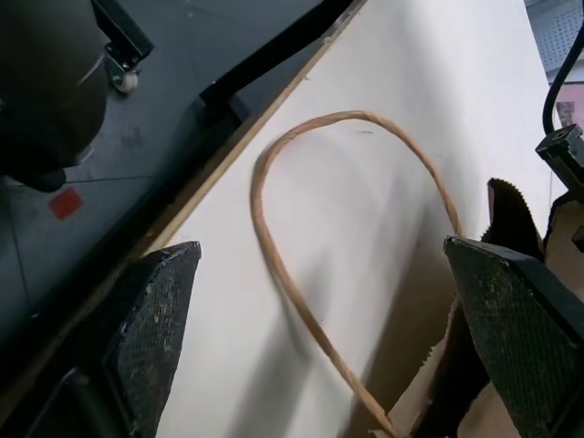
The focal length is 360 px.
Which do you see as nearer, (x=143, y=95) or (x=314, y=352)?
(x=314, y=352)

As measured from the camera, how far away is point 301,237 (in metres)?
0.143

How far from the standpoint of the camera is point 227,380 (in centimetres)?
11.0

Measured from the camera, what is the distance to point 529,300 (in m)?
0.069

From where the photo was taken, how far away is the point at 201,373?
104mm

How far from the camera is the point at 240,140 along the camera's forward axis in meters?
0.133

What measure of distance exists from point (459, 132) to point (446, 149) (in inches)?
1.44

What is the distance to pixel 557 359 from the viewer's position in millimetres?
63

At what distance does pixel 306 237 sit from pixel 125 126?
29.09 inches

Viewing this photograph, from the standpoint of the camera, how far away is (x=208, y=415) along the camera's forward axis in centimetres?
10.4

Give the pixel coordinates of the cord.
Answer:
[279,266]

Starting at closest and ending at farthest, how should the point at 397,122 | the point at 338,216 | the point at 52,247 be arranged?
the point at 338,216 → the point at 397,122 → the point at 52,247

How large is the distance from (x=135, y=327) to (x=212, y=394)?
2.10 inches

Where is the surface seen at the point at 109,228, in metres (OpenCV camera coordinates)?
(-0.354, 0.021, 0.713)

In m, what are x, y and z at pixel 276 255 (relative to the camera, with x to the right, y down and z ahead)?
(-0.004, 0.014, 0.133)

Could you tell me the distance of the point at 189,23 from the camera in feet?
2.946

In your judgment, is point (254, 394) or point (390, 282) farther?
point (390, 282)
